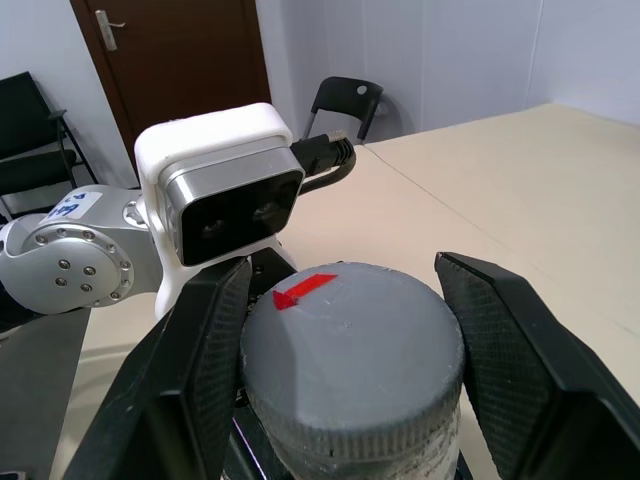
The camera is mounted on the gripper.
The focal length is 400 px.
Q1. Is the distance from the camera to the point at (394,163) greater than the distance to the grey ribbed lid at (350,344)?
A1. yes

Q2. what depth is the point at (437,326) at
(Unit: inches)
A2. 3.1 in

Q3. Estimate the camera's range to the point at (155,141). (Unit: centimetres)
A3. 10.9 cm

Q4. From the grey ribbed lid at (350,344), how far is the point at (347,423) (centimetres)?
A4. 1.6 cm

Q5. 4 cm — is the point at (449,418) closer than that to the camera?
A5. no

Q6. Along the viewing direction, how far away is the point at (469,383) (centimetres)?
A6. 8.4 cm

